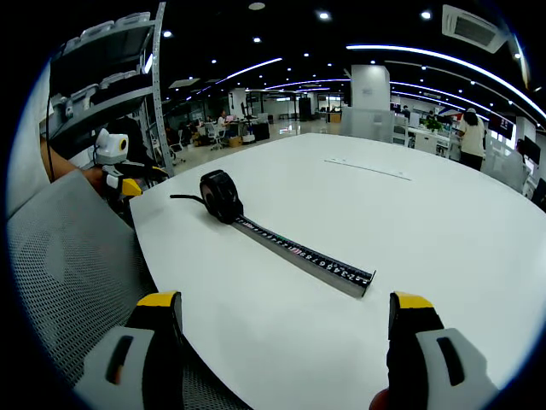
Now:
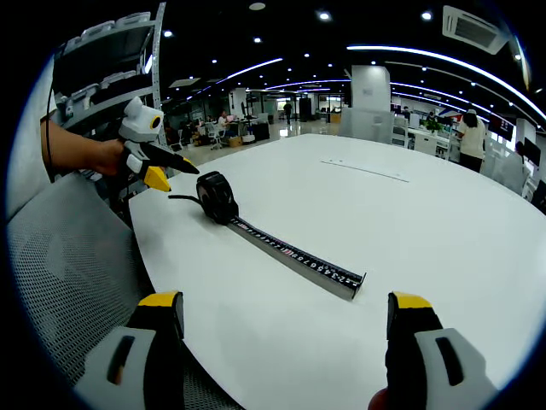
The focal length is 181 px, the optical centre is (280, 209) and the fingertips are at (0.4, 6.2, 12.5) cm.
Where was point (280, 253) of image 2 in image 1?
[288, 252]
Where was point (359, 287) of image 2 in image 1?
[369, 285]
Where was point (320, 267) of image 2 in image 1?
[329, 266]
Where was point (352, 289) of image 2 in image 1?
[363, 287]
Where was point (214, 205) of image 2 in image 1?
[218, 204]
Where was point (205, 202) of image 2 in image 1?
[209, 201]
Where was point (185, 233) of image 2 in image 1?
[188, 233]
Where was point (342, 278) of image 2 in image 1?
[351, 276]
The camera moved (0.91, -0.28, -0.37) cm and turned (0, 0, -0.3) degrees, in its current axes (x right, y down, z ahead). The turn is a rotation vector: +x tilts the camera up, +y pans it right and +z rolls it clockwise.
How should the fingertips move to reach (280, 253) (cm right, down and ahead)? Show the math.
In image 1: (288, 252)
Lens distortion: small
Without the rotation = (288, 252) rotated by (0, 0, 0.3) degrees = (288, 252)
Shift in x = 288 - 280 = 8 px, too small to triangulate
Depth ~ 23.6 cm
Right of the camera ~ 0.0 cm
Down from the camera ~ 5.9 cm
From the fingertips = (right, down, depth) - fingertips = (0.0, 5.9, 23.6) - (0.4, 6.2, 12.5) = (-0.4, -0.3, 11.1) cm
If I closed now, would that point be between the fingertips? no
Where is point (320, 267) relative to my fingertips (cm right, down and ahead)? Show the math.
In image 1: (329, 266)
Lens distortion: small
Without the rotation = (329, 266) rotated by (0, 0, 0.3) degrees = (329, 266)
Shift in x = 329 - 320 = 9 px, too small to triangulate
Depth ~ 20.2 cm
Right of the camera ~ 4.7 cm
Down from the camera ~ 6.9 cm
From the fingertips = (right, down, depth) - fingertips = (4.7, 6.9, 20.2) - (0.4, 6.2, 12.5) = (4.3, 0.7, 7.7) cm
If I closed now, would that point be between the fingertips? no
